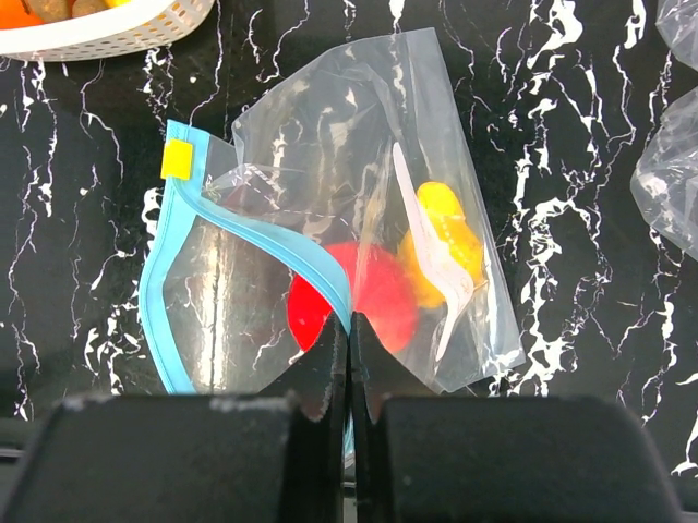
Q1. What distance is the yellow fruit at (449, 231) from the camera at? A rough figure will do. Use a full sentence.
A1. The camera is separated from the yellow fruit at (449, 231) by 0.31 meters.

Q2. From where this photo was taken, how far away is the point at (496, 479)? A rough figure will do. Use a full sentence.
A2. The distance from the camera to the point at (496, 479) comes out to 0.03 meters.

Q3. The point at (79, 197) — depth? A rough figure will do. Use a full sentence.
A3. The point at (79, 197) appears at a camera distance of 0.34 meters.

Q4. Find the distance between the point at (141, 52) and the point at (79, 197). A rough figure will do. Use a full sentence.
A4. The distance of the point at (141, 52) from the point at (79, 197) is about 0.12 meters.

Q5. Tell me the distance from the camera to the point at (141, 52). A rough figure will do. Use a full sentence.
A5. The range from the camera to the point at (141, 52) is 0.33 meters.

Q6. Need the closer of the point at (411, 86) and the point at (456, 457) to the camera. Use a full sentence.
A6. Checking the point at (411, 86) against the point at (456, 457), the one with less depth is the point at (456, 457).

